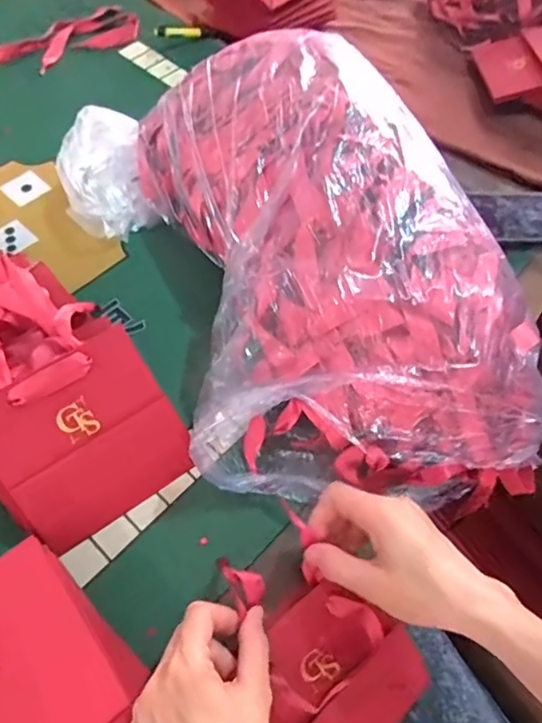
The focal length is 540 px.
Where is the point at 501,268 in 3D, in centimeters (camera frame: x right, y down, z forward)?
(19.9, -8.0, 46.5)

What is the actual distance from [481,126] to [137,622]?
68.7 cm

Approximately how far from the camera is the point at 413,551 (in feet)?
1.123

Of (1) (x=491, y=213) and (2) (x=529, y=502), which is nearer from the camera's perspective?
(1) (x=491, y=213)

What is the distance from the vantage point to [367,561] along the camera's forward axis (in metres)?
0.355

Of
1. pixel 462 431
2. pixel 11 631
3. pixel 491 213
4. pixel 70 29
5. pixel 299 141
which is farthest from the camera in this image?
pixel 70 29

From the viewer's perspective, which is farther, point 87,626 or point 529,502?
point 529,502

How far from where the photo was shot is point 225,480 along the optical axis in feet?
1.447

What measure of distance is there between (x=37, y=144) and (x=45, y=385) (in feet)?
1.330

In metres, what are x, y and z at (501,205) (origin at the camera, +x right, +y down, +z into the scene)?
(0.262, -0.177, 0.613)

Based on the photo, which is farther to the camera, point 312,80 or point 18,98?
point 18,98

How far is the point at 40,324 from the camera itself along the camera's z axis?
45.8 centimetres

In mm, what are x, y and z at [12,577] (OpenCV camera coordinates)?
(-186, 155, 390)

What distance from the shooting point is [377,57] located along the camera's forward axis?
783mm

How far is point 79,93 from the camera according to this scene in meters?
0.726

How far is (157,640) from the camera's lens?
1.329 ft

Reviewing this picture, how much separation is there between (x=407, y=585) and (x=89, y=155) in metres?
0.515

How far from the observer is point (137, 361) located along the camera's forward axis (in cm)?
45.3

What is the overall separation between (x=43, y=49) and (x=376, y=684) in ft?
2.832

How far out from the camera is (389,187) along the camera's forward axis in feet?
1.519

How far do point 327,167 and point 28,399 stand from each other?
0.313 metres

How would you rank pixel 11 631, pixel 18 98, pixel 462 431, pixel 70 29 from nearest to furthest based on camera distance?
1. pixel 11 631
2. pixel 462 431
3. pixel 18 98
4. pixel 70 29

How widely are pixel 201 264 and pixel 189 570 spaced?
30.9cm
